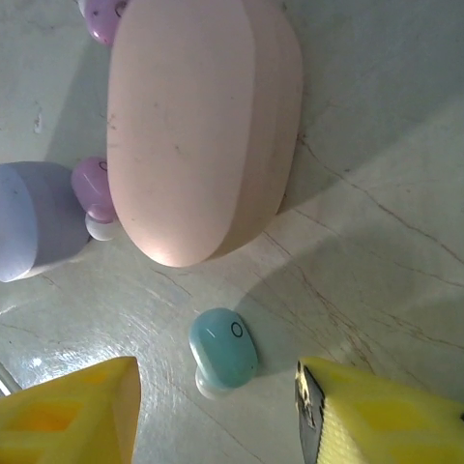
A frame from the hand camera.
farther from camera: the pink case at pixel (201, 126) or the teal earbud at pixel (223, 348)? The teal earbud, I'd say.
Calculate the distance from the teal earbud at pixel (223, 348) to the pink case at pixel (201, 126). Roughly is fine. My estimate is 0.06 m.
